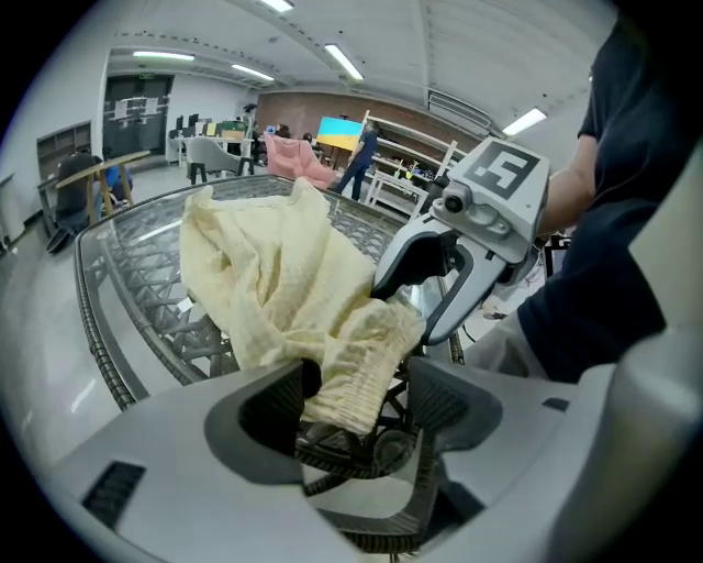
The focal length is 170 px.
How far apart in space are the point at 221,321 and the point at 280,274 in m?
0.063

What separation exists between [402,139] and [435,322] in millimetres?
4615

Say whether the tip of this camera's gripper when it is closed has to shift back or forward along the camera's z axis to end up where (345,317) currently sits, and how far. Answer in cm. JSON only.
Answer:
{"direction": "forward", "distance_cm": 2.4}

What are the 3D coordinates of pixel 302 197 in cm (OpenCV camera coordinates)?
(-10.2, -16.6, 30.0)

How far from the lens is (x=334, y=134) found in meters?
3.369

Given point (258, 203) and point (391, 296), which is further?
point (258, 203)

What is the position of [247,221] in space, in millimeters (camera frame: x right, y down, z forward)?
(-152, -85, 205)

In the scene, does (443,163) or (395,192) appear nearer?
(443,163)

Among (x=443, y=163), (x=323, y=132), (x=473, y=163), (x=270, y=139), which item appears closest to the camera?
(x=473, y=163)

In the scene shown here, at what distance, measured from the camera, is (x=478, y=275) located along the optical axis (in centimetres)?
11.7

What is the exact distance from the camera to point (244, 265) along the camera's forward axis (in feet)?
0.460

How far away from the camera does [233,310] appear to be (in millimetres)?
107

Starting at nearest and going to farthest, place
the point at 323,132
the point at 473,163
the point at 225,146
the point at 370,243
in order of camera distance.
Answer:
the point at 473,163 → the point at 370,243 → the point at 225,146 → the point at 323,132

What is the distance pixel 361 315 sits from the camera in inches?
5.22

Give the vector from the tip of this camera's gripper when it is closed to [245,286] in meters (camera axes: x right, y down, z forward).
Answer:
(-0.096, -0.049, 0.010)

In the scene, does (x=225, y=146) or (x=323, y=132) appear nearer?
(x=225, y=146)

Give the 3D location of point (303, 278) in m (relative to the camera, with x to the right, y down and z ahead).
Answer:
(-0.046, -0.003, 0.148)

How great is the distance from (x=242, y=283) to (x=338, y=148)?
4995 mm

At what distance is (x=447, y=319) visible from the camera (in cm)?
11.9

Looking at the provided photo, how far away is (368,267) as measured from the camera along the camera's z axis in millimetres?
182

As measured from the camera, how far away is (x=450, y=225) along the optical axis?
144 mm

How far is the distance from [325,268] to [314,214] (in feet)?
0.459

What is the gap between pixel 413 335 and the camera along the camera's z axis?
0.425 feet

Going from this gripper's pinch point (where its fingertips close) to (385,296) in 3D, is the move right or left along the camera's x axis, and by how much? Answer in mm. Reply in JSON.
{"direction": "right", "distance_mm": 23}

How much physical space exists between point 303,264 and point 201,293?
9.4 centimetres

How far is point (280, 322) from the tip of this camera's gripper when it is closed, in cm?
6.7

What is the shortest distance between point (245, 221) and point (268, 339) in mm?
193
